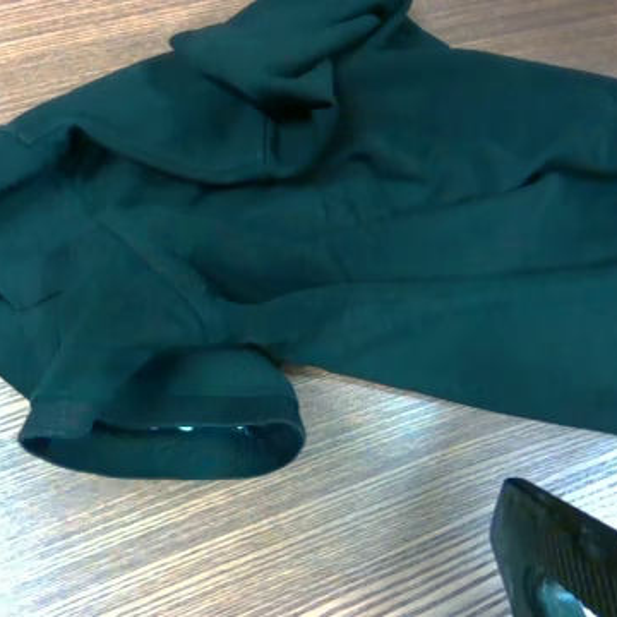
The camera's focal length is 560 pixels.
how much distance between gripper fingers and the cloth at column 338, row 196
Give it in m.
about 0.245 meters
